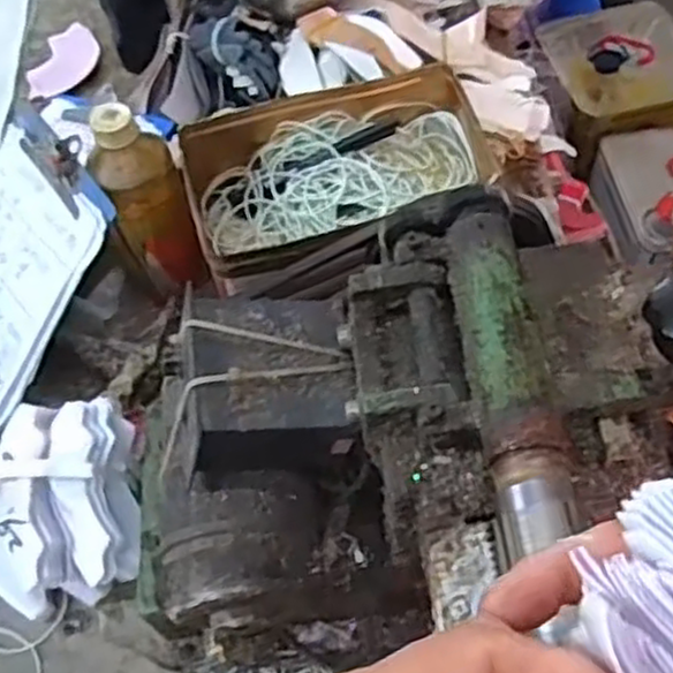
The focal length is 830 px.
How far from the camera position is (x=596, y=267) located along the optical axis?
0.456 metres

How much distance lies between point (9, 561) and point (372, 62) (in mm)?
482

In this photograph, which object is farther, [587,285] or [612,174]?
[612,174]

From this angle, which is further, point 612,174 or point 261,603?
point 612,174

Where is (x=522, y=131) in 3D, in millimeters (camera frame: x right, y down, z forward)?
(174, -190, 766)

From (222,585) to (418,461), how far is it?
127mm

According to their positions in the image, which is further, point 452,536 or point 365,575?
point 365,575

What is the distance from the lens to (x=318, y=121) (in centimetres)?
66.6

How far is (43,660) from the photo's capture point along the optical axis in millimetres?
587

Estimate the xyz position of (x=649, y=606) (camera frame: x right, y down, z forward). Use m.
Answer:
(0.074, 0.064, 0.194)

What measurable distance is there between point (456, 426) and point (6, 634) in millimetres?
397

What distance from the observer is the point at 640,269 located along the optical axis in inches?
45.88

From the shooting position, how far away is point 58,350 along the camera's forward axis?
2.229 ft

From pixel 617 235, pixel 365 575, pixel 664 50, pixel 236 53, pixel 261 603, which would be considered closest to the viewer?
pixel 261 603

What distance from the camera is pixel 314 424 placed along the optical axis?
43.3 centimetres

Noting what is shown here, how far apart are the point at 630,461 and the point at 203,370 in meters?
0.219

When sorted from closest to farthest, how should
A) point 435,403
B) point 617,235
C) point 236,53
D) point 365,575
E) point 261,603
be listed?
point 435,403 → point 261,603 → point 365,575 → point 236,53 → point 617,235

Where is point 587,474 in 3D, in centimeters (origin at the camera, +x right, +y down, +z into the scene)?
(11.9, 6.6, 39.1)

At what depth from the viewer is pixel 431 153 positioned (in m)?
0.677

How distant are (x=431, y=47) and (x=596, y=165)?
593 mm

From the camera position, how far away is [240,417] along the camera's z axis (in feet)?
1.396

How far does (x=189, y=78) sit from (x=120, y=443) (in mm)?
406

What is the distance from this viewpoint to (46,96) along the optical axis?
0.868m
